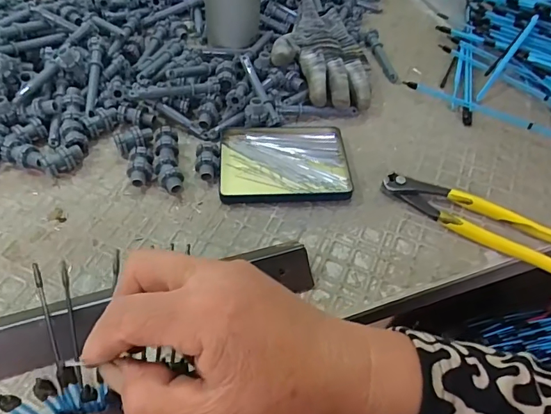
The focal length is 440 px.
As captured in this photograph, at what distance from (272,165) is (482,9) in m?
0.415

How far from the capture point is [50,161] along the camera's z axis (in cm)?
40.9

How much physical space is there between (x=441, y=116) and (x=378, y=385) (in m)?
0.394

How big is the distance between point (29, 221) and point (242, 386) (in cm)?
31.0

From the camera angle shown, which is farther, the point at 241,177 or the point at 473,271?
the point at 241,177

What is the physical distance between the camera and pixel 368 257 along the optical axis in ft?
1.279

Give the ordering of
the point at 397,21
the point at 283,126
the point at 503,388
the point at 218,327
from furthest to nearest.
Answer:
the point at 397,21 > the point at 283,126 > the point at 503,388 > the point at 218,327

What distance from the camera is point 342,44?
1.799ft

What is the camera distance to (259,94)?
0.486m

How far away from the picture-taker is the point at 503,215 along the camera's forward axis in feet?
1.367

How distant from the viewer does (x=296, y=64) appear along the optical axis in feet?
1.770

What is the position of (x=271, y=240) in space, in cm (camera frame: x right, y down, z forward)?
(-0.4, 3.0, 39.6)

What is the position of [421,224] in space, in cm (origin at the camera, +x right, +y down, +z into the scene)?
(13.6, 1.6, 41.6)

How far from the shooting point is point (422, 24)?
0.636 m

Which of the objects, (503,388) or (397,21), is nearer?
(503,388)

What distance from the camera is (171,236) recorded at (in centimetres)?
39.1

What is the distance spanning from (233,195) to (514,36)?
41.9 centimetres

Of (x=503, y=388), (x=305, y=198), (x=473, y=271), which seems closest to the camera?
(x=503, y=388)

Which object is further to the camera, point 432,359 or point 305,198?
point 305,198

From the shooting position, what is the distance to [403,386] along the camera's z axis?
0.646ft

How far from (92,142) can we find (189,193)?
0.412ft

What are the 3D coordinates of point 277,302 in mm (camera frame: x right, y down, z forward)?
(1, 41, 192)

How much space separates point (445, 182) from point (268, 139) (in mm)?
187
